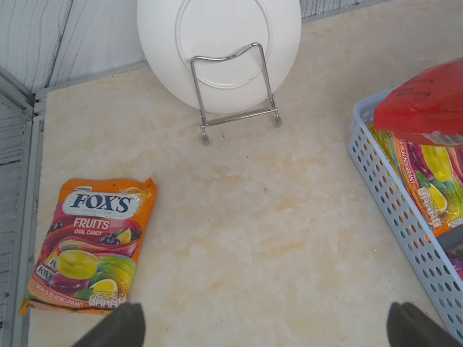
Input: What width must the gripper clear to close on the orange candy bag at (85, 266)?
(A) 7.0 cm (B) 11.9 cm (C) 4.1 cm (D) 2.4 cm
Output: (B)
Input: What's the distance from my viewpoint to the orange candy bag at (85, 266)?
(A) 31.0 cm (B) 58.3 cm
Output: (A)
